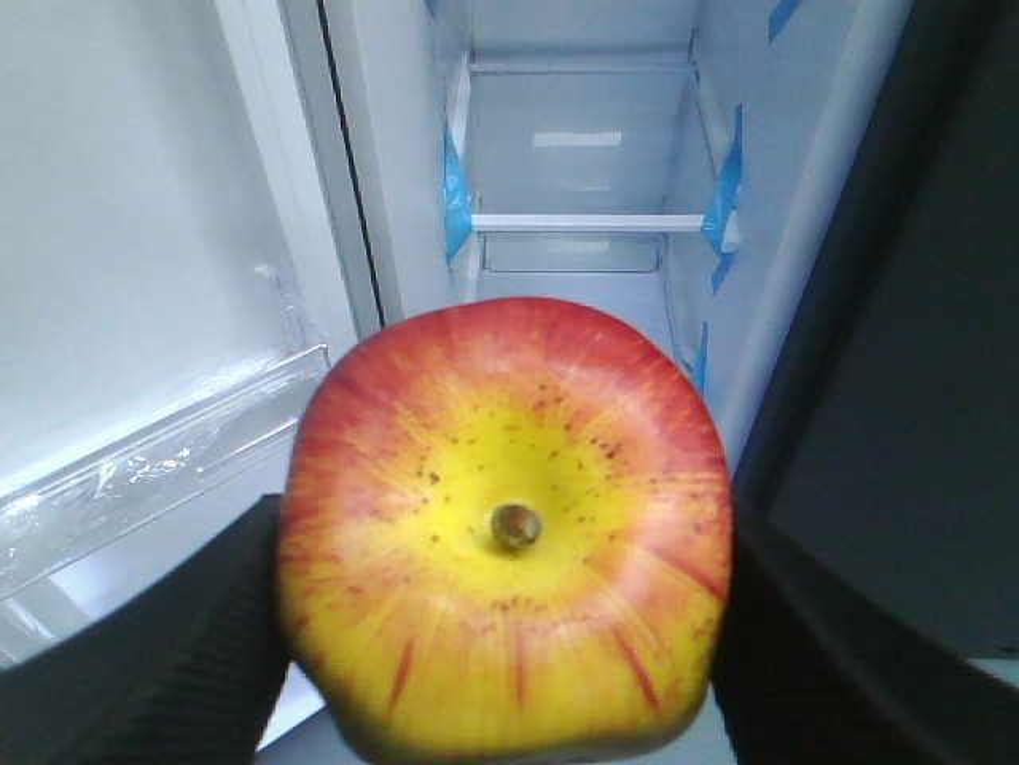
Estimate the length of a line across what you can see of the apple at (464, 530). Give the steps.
Actual size ≈ 5.6 cm
Edges: (280, 533), (731, 526)
Size in pixels = √((731 - 280)² + (533 - 526)²) = 451 px
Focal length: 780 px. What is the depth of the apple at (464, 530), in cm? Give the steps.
Depth = focal length × actual size / size in pixels = 780 × 5.6 / 451 = 9.7 cm
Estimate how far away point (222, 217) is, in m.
0.48
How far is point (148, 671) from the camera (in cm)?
7.1
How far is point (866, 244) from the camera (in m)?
0.57
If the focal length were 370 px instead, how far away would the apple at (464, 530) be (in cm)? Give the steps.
Depth = focal length × actual size / size in pixels = 370 × 5.6 / 451 = 4.6 cm
